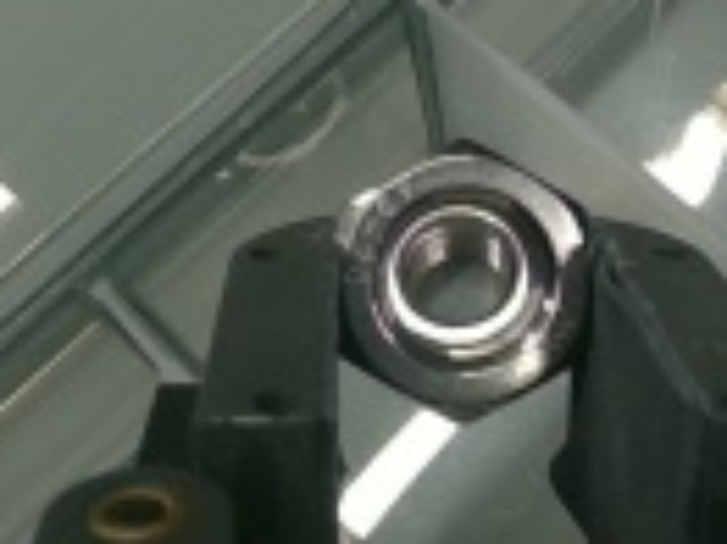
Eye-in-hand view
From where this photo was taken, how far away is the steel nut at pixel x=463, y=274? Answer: 0.090 m
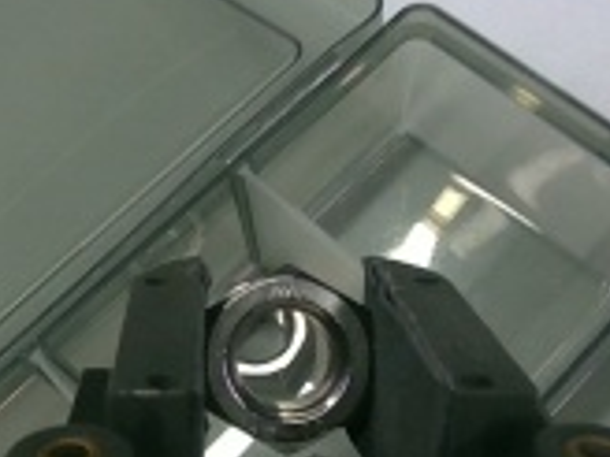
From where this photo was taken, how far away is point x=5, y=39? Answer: 0.209 m
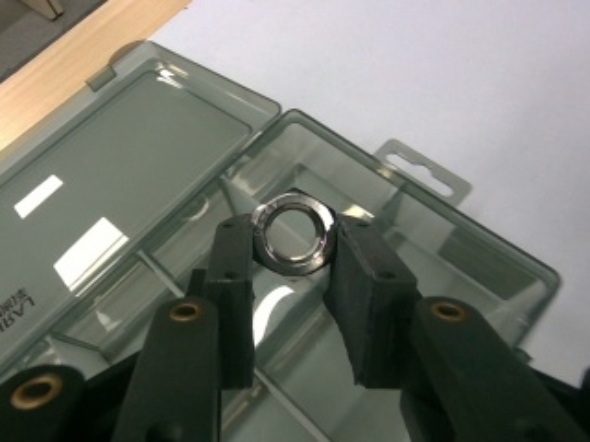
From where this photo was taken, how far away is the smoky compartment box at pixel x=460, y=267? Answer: 0.185 m
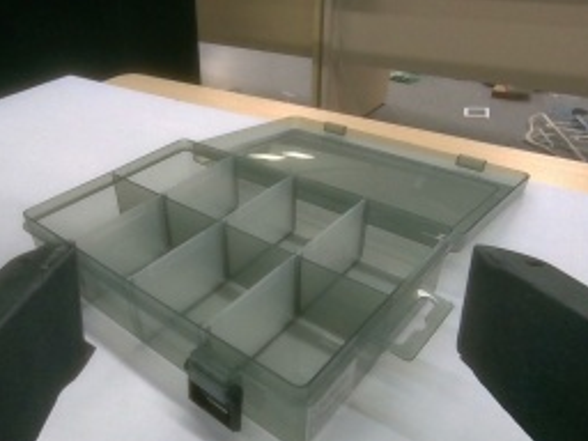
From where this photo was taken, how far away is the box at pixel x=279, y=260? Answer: 0.245 m
